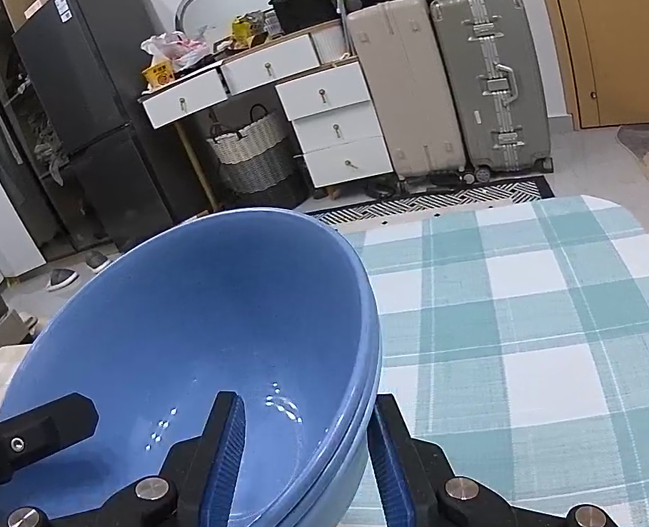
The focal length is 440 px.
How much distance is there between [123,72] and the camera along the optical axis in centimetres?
199.4

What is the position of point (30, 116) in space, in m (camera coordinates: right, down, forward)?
(-1.913, -1.019, 2.297)

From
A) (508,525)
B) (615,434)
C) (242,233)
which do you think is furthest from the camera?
(615,434)

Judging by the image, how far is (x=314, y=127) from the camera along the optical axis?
1.95 metres

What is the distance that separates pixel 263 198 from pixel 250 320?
2085 millimetres

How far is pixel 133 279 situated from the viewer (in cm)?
21.1

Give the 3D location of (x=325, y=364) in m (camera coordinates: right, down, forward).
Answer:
(0.001, 0.041, 0.175)

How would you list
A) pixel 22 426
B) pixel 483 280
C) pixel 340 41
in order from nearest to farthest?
1. pixel 22 426
2. pixel 483 280
3. pixel 340 41

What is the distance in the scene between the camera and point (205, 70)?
182.8 centimetres

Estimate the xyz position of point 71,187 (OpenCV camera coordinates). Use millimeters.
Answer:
(-1652, -530, 2508)

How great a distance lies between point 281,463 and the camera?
0.555 feet

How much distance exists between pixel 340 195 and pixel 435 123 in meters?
0.63

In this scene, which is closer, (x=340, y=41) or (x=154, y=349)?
(x=154, y=349)

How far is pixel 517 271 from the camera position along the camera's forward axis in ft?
1.56

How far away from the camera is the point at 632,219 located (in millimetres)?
475

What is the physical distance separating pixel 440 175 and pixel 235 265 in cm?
184.2

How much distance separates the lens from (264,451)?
17.7cm

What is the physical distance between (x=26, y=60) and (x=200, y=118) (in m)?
1.16

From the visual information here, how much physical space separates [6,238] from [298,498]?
380.6 centimetres

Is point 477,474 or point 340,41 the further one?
point 340,41

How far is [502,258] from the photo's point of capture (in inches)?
19.90

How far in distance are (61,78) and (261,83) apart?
1.17 metres
